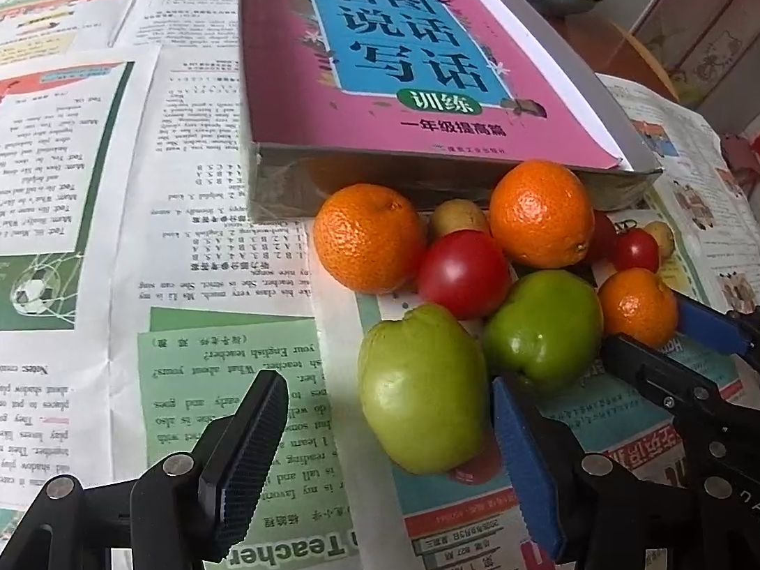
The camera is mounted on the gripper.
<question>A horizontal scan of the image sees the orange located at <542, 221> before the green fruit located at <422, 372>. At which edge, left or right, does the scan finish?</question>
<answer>left</answer>
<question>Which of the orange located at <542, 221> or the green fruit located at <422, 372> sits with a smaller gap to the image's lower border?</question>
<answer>the green fruit</answer>
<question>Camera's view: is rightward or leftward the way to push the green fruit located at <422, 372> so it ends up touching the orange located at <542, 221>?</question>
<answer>rightward</answer>
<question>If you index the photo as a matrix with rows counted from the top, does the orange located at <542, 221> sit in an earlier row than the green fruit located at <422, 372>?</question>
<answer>yes</answer>
